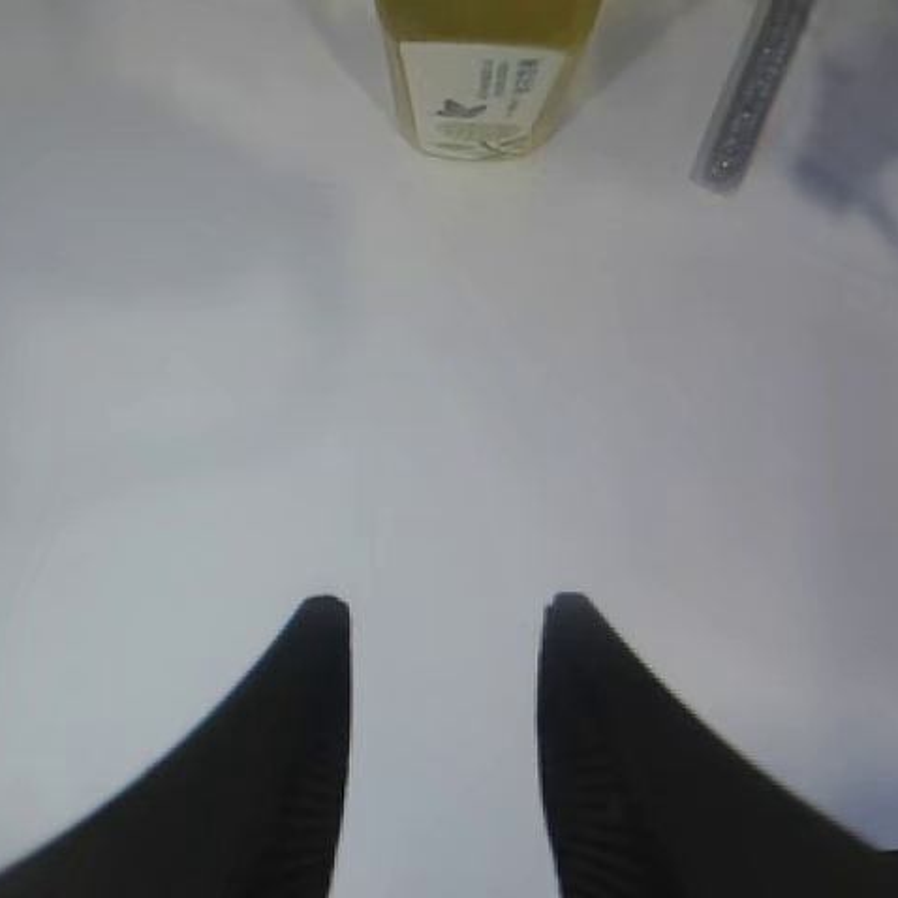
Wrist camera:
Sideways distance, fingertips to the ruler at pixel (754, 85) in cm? 12.0 cm to the right
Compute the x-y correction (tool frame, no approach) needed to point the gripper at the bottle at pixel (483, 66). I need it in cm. 1.2 cm to the right, then 7.1 cm up
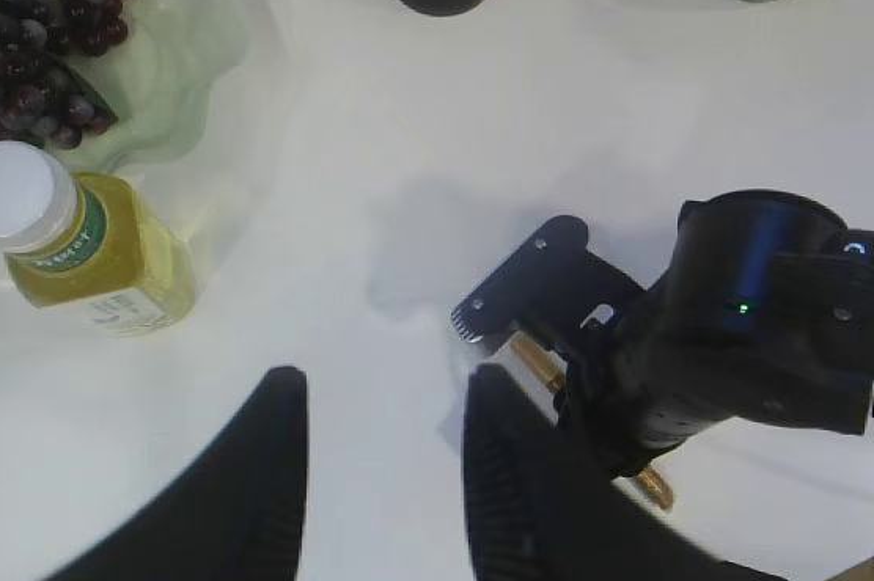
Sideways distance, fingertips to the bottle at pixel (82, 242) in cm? 12.5 cm to the left
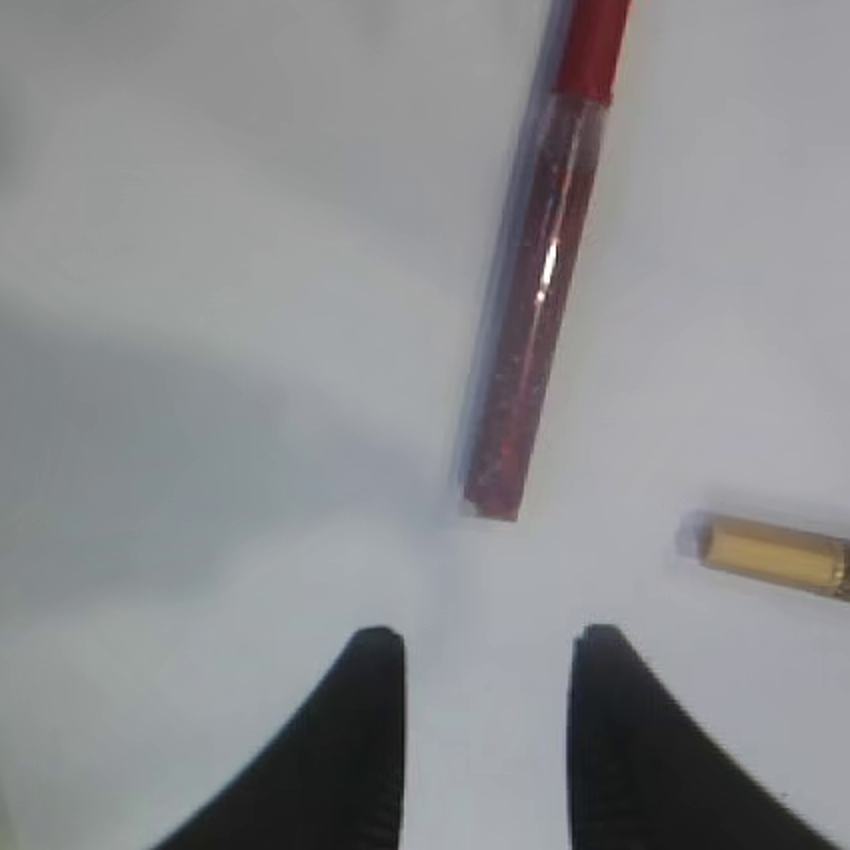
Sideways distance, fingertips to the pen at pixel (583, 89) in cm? 2.1 cm to the right
